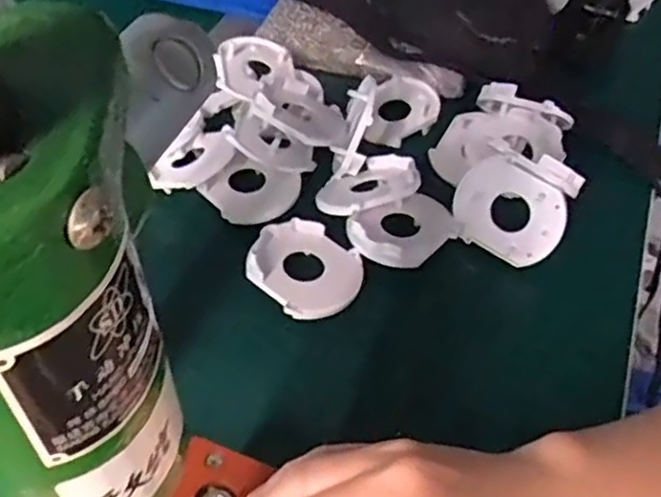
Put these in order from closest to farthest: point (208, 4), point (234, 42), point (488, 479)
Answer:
point (488, 479) < point (234, 42) < point (208, 4)

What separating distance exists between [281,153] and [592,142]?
0.232 metres

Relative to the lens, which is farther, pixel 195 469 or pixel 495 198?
pixel 495 198

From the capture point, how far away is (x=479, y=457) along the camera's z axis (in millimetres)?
263

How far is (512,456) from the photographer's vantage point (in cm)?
26.6

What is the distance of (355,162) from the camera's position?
46.6 cm

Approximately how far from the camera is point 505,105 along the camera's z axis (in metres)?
0.499

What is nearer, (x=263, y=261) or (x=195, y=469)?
(x=195, y=469)

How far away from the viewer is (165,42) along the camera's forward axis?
0.170m

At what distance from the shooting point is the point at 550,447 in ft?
0.889

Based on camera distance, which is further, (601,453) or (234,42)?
(234,42)

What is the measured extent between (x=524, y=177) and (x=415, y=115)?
0.132 meters

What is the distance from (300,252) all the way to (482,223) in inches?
4.70

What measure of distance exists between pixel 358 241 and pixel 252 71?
0.602 feet

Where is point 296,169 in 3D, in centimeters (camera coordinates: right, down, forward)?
(-2.3, -5.4, 47.6)

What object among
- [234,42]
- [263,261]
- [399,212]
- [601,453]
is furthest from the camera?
[234,42]

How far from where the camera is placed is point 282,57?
1.797 ft

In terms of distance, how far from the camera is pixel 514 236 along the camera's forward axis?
44.1cm

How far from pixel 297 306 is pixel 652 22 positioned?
47.0 cm

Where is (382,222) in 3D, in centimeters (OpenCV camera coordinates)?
(3.4, -1.7, 45.6)

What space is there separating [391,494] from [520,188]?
254 mm

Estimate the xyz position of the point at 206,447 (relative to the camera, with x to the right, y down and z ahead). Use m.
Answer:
(-0.052, 0.084, 0.291)

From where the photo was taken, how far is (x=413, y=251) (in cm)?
42.6
